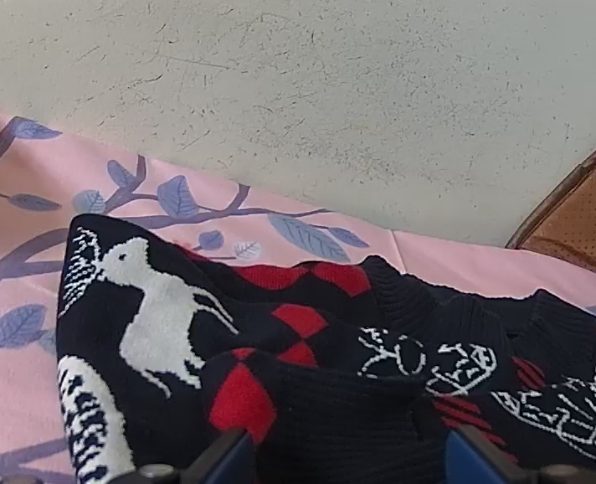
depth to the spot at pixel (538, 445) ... 23.5 centimetres.
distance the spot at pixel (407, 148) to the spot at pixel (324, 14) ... 10.8 centimetres.
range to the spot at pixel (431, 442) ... 19.7 centimetres.
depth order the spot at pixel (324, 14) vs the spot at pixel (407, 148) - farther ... The spot at pixel (407, 148).
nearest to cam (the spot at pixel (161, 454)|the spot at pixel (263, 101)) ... The spot at pixel (161, 454).
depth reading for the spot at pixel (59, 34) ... 32.9 centimetres.
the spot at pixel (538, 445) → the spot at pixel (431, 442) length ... 6.9 centimetres.
